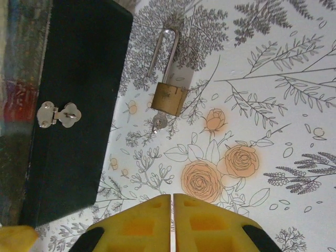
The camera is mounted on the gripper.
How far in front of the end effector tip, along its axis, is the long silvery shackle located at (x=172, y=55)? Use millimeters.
Roughly 136 mm.
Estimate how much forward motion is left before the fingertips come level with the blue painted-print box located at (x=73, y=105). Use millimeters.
Roughly 107 mm.
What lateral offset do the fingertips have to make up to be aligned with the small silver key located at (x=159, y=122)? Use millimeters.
10 mm to the left.
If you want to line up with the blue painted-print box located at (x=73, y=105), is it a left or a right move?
Left.
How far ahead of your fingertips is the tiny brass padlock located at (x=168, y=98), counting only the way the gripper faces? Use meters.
Roughly 0.108 m.
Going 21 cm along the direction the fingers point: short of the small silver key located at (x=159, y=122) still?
No.
